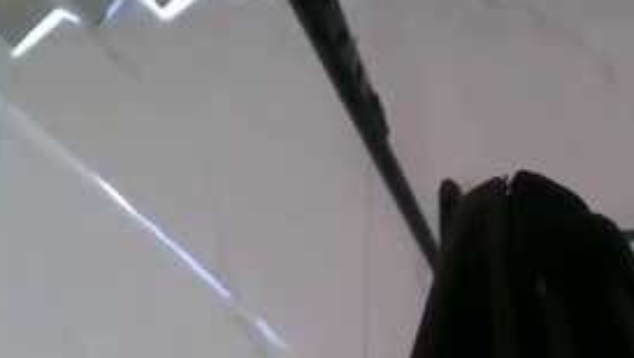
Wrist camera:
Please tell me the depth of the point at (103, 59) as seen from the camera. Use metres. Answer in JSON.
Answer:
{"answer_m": 1.64}
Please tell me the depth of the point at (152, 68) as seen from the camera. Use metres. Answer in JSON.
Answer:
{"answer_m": 1.59}
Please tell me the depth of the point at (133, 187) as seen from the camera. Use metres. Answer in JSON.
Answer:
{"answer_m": 1.47}
